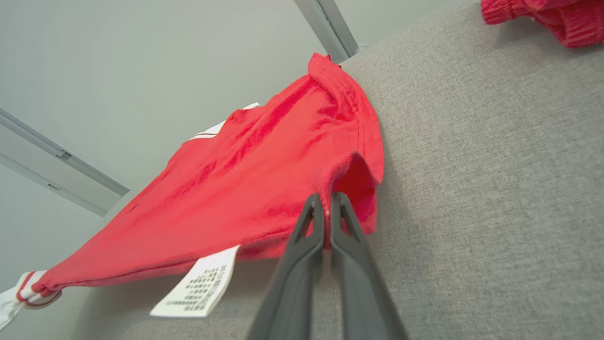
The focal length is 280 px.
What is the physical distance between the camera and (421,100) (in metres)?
0.20

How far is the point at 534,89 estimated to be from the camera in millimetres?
147

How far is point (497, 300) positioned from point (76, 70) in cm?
97.6

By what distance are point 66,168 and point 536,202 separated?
126.3cm

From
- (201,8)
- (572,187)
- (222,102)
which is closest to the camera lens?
(572,187)

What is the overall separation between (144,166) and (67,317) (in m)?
0.69

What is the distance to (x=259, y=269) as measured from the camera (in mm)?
190

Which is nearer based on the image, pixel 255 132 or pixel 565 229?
pixel 565 229

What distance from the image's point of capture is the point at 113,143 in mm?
919

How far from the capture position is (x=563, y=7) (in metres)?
0.14

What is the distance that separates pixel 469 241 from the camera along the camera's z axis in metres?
0.12

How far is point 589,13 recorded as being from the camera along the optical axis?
0.427 ft

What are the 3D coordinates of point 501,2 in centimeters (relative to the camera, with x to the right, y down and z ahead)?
(12.2, -10.3, 16.2)

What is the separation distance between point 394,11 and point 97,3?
25.46 inches

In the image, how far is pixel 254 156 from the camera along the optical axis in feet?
0.85

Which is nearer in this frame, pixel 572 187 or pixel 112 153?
pixel 572 187

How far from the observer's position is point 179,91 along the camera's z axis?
0.76m

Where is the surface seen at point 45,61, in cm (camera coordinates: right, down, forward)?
(-66.6, -28.4, 72.7)

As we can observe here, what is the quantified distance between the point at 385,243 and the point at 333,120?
0.384 feet

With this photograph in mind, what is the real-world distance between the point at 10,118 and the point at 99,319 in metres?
0.96

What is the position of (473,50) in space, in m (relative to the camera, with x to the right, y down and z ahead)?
(0.128, -0.089, 0.200)

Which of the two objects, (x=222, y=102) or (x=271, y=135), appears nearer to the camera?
(x=271, y=135)

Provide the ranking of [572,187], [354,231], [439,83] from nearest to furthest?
1. [354,231]
2. [572,187]
3. [439,83]
